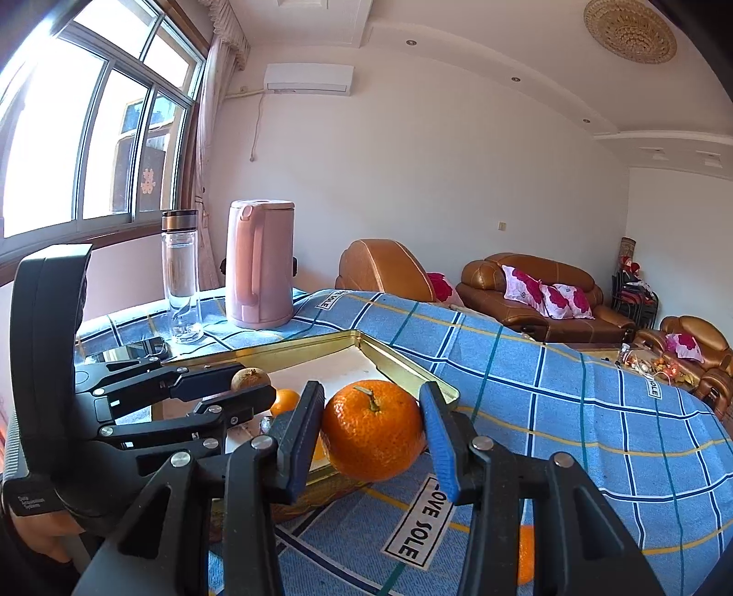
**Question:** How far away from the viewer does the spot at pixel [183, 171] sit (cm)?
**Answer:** 163.2 centimetres

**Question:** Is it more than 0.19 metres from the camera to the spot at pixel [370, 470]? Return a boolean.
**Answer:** False

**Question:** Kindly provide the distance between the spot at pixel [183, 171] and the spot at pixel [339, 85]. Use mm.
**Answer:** 1495 millimetres

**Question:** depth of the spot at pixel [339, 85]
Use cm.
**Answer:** 184.0 centimetres

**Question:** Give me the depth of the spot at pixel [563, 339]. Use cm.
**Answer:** 200.3 centimetres

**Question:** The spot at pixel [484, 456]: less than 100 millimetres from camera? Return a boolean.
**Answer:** True

